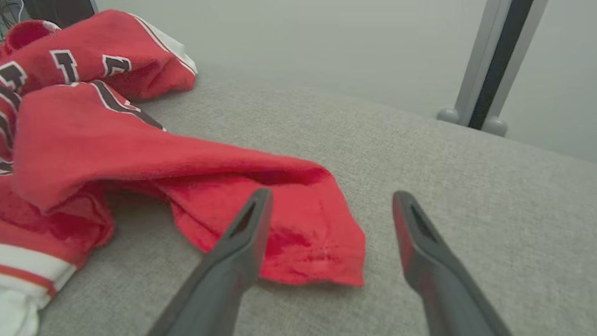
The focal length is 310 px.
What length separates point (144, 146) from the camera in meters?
0.146

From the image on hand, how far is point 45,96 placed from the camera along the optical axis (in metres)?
0.164

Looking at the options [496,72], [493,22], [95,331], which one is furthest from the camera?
[496,72]

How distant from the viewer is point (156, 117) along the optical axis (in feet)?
0.876

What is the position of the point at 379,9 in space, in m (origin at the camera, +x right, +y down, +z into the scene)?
(0.138, -0.270, 0.517)

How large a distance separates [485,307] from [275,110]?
0.795 feet

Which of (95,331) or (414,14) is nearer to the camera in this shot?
(95,331)

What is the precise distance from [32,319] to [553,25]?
0.610 m

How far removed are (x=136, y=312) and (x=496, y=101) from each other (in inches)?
22.69

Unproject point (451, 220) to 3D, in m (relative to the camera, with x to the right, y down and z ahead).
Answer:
(0.086, 0.030, 0.162)

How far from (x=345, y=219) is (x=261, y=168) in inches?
1.92

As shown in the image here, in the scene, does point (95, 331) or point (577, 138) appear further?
point (577, 138)

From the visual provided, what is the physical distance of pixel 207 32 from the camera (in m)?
0.752

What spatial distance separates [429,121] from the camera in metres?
0.275

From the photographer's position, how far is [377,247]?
150mm

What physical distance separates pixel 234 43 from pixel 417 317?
0.726 meters

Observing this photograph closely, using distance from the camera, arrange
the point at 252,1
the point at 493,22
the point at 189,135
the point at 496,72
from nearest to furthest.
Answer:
the point at 189,135 → the point at 493,22 → the point at 496,72 → the point at 252,1

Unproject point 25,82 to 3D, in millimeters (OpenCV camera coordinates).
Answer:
(-154, -48, 188)

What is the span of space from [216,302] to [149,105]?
0.855ft

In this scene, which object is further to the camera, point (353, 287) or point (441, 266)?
point (353, 287)

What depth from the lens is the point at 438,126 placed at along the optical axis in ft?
0.872

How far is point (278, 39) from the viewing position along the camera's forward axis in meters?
0.660

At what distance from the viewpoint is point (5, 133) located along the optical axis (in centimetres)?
17.3
